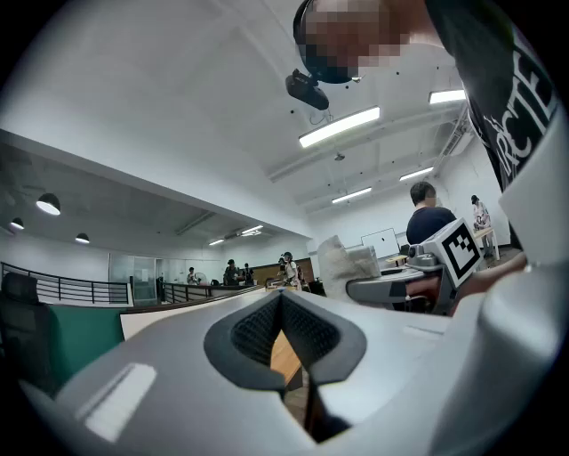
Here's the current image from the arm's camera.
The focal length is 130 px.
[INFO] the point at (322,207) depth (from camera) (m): 4.84
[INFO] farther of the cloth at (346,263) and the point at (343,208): point at (343,208)
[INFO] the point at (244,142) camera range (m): 2.29
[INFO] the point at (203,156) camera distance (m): 1.56
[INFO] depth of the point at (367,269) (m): 0.18
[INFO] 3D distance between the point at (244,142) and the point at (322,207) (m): 3.48
